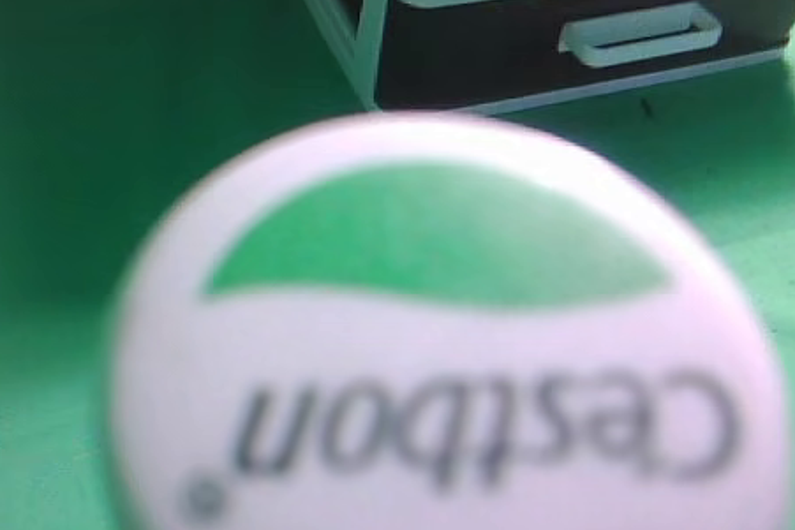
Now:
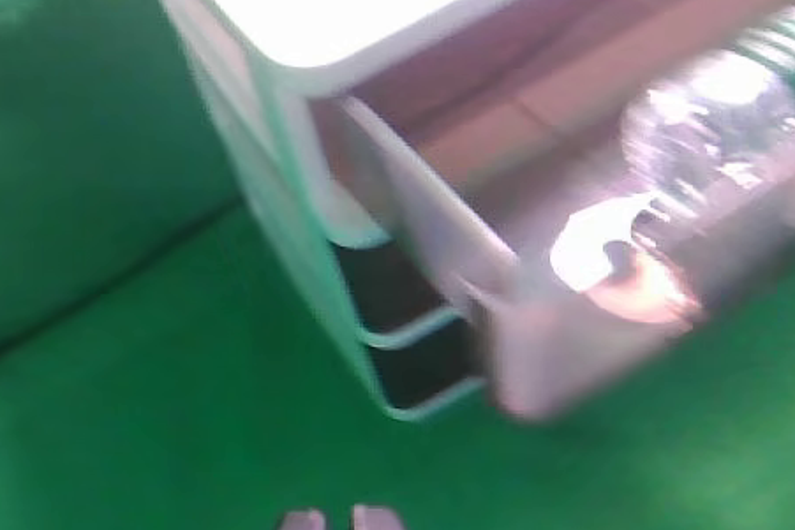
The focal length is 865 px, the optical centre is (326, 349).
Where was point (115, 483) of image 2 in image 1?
[90, 97]
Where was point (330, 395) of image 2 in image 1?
[323, 90]
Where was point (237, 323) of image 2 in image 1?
[245, 12]
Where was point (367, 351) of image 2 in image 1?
[394, 12]
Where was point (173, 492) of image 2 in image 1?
[148, 120]
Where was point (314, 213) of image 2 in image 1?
out of view
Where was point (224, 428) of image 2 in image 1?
[213, 87]
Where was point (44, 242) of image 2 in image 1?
out of view
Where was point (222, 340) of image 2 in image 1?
[228, 21]
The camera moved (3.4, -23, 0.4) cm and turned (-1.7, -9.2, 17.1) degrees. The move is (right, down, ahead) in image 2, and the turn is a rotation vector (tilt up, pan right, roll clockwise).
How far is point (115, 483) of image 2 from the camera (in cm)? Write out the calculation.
Same point in image 1: (90, 97)
Lens distortion: small
Corrected for the turn = (90, 97) rotated by (1.7, 9.2, -17.1) degrees = (166, 137)
Shift in y = 137 - 483 = -346 px
Pixels from centre = 137 - 349 = -212 px
Depth = (focal length * move down - pixels from centre * move ahead) / shift = (865 * (-23) - (-212) * 0.4) / (-346) = (-19895 - (-84.8)) / (-346) = -19810.2 / (-346) = 57.3 cm
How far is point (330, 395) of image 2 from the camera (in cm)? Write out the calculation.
Same point in image 1: (323, 90)
Lens distortion: small
Corrected for the turn = (323, 90) rotated by (1.7, 9.2, -17.1) degrees = (380, 52)
Shift in y = 52 - 395 = -343 px
Pixels from centre = 52 - 349 = -297 px
Depth = (focal length * move down - pixels from centre * move ahead) / shift = (865 * (-23) - (-297) * 0.4) / (-343) = (-19895 - (-118.8)) / (-343) = -19776.2 / (-343) = 57.7 cm
